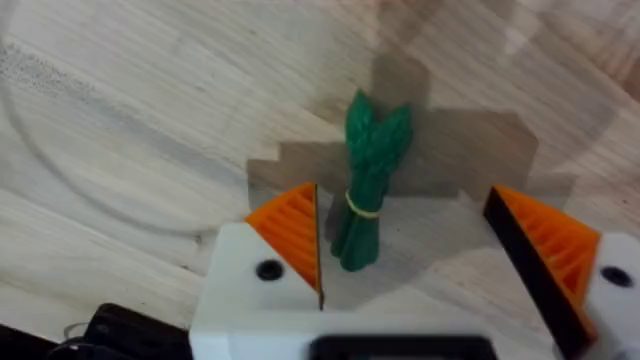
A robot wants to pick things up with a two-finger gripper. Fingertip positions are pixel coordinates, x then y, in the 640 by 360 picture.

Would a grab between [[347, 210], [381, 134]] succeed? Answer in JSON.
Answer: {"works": false, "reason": "too_narrow"}

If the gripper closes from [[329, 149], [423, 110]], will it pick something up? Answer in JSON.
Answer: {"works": true}

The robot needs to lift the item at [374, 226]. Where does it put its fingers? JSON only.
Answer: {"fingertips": [[327, 178], [401, 187]]}

